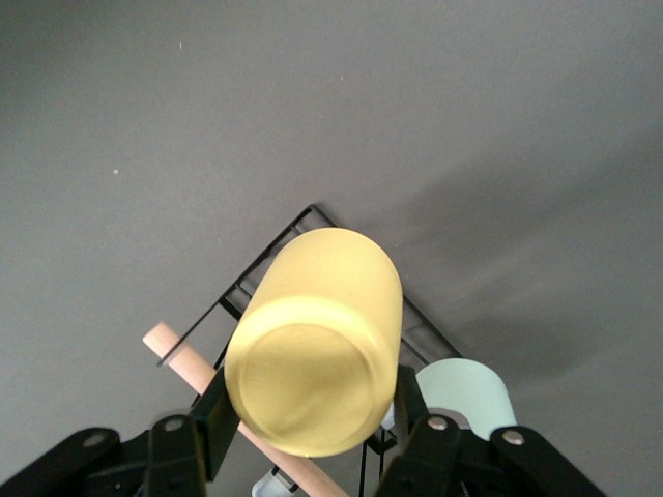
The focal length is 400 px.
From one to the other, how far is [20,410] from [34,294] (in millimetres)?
152

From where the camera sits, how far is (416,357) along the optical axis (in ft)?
1.246

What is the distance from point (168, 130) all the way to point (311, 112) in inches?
5.06

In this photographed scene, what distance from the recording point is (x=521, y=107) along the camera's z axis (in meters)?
0.314

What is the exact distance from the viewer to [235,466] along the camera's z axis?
43.9 centimetres

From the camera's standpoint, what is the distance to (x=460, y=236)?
1.136 ft

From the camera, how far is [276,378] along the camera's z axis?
0.126 metres

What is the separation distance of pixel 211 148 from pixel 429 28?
7.99 inches

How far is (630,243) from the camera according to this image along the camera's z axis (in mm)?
331

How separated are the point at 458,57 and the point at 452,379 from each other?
24.2cm

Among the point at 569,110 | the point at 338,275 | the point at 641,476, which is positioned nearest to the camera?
the point at 338,275

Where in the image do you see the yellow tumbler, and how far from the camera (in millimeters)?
[315, 341], 121 millimeters

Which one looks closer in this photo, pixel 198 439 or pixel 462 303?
pixel 198 439

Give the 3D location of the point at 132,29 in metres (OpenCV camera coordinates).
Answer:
(-0.169, -0.184, 0.331)

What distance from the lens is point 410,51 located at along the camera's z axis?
1.024 feet

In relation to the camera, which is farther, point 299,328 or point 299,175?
point 299,175

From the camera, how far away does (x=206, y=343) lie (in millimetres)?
401

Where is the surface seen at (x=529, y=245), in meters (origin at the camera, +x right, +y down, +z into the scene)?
(0.167, -0.004, 0.342)
